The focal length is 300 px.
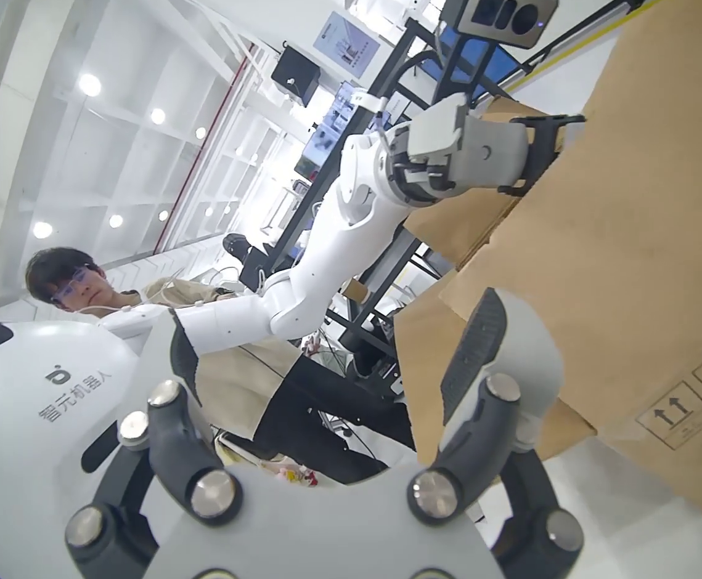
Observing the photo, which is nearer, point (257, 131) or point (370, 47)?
point (370, 47)

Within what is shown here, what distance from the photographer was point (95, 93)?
9.383ft

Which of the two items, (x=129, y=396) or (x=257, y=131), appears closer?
(x=129, y=396)

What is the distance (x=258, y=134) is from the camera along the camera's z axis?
515.9cm

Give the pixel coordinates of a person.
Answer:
(79, 286)

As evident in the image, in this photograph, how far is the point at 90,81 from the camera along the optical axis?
2.742 metres

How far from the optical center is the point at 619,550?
6.91 inches

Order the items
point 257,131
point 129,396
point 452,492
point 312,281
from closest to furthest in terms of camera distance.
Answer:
1. point 452,492
2. point 129,396
3. point 312,281
4. point 257,131

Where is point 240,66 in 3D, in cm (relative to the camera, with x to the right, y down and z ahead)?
(-170.1, -339.1, 422.7)

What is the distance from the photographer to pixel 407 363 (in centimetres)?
34.6

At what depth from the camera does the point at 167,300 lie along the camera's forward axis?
3.127ft

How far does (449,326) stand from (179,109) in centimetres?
514.1

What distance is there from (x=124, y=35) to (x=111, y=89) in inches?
23.34

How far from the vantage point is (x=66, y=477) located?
23.2cm

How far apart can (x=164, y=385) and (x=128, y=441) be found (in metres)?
0.014

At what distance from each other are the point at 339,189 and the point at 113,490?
32.9cm

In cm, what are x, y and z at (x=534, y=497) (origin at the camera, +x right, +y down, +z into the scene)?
(4.3, 5.0, 7.1)

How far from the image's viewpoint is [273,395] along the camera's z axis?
3.377ft
